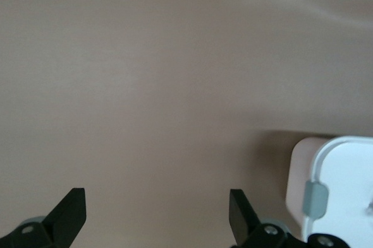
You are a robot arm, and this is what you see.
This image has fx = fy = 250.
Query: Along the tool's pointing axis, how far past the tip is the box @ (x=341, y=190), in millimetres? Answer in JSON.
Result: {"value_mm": 260}
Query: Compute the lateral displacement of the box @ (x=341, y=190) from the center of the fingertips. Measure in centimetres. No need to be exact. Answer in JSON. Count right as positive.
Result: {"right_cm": 31}
